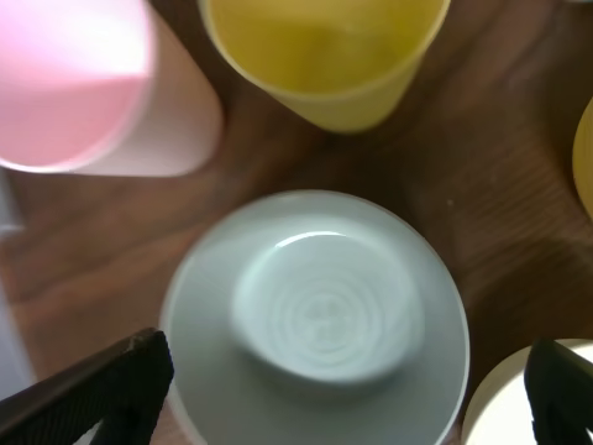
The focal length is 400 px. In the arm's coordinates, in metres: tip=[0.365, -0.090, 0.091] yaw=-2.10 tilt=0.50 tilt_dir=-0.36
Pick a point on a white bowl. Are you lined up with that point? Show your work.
White bowl: at (314, 322)
Spot straight below the gripper: (361, 304)
Error right in the image ~ -0.024 m
Error up in the image ~ -0.009 m
Image right, in the arm's axes = (cos(yaw), sin(yaw)) = (cos(-2.10), sin(-2.10)) = (-0.505, -0.863)
Image up, in the arm's axes = (-sin(yaw), cos(yaw)) = (0.863, -0.505)
Move = error right * image right + error up * image up = -0.024 * (-0.505, -0.863) + (-0.009) * (0.863, -0.505) = (0.004, 0.025) m
Target = tip + move = (0.365, -0.090) + (0.004, 0.025) = (0.369, -0.065) m
Length of the move = sqrt(0.004**2 + 0.025**2) = 0.025 m
Lined up (within 0.02 m)? 0.025 >= 0.02, so no
